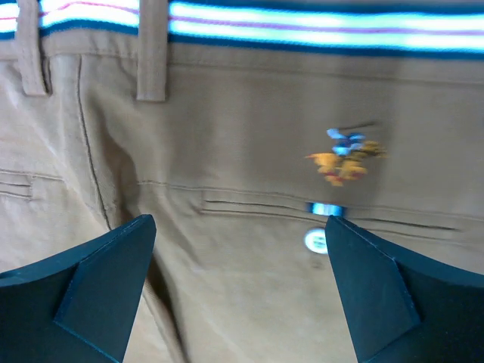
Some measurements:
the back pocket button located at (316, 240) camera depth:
17 cm.
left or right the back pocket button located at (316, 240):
Right.
